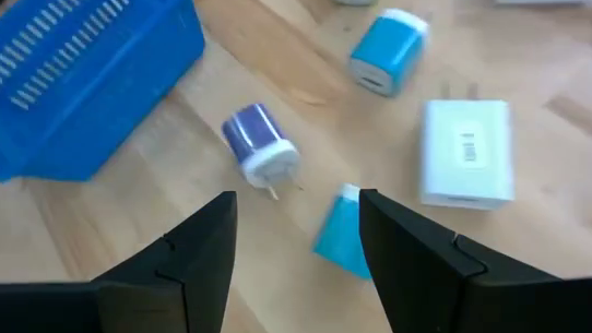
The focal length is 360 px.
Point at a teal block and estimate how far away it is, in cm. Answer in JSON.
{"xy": [388, 48], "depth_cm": 18.1}
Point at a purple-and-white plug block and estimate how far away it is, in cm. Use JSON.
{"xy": [259, 146], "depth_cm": 17.9}
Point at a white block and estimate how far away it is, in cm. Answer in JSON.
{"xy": [466, 152], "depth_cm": 15.6}
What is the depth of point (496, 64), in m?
0.192
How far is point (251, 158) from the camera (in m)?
0.178
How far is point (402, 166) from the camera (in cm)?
18.6
